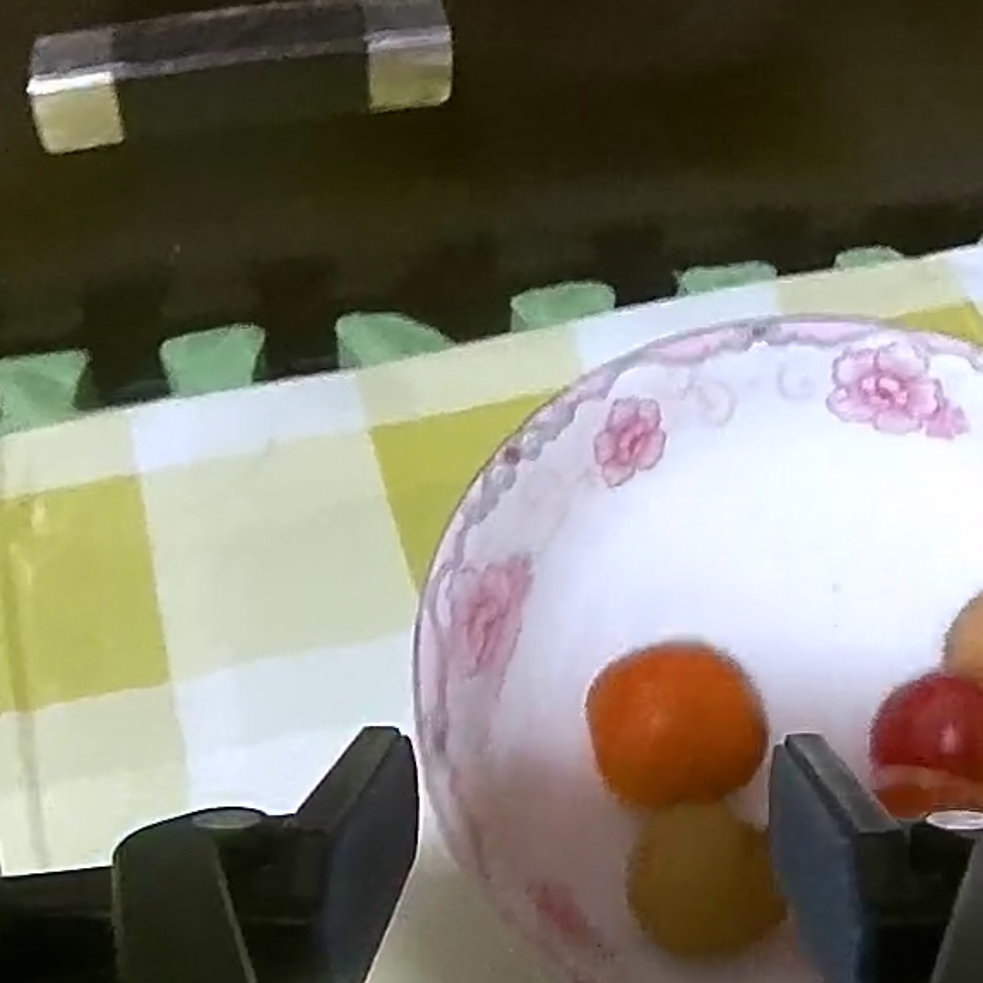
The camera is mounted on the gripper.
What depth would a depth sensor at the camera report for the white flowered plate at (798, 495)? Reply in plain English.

Along the camera's viewing axis, the white flowered plate at (798, 495) is 28.9 centimetres out.

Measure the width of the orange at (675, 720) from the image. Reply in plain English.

The real width of the orange at (675, 720) is roughly 3.1 centimetres.

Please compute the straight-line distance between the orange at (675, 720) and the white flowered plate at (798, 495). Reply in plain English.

The segment joining the orange at (675, 720) and the white flowered plate at (798, 495) has a length of 8.0 centimetres.

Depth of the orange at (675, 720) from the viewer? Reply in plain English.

In camera coordinates, the orange at (675, 720) has a depth of 22.6 centimetres.

